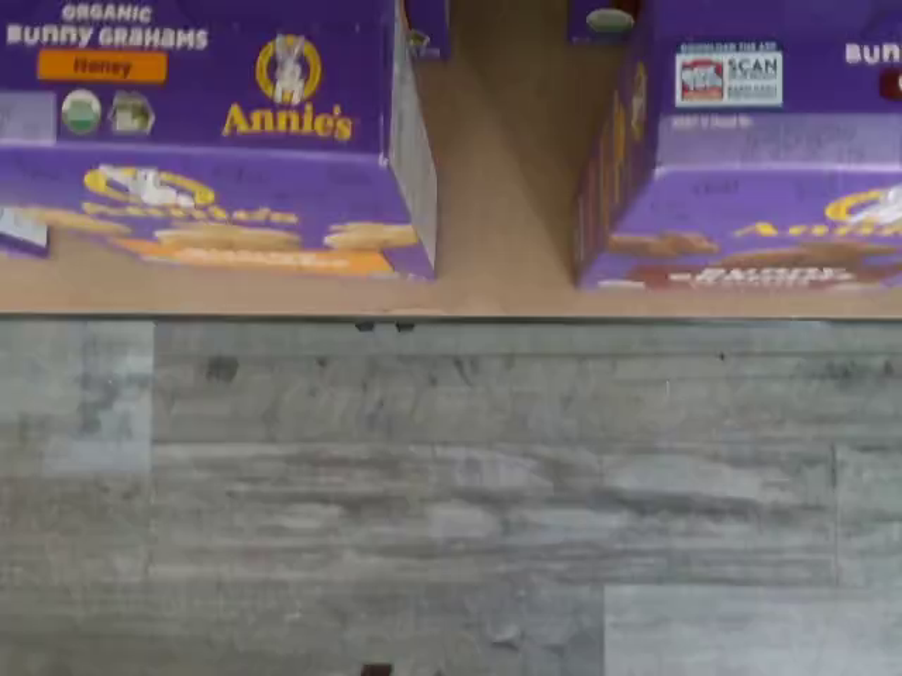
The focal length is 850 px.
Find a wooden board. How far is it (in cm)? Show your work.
Position in the image: (515, 106)
Opposite edges: (451, 62), (451, 316)
Apparent size = 316 - 62 = 254 px
True size: about 12.1 cm
Depth = focal length * true size / apparent size = 850 * 12.1 / 254 = 40.5 cm
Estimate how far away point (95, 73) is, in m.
0.21
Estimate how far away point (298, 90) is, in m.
0.20
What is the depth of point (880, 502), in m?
0.46
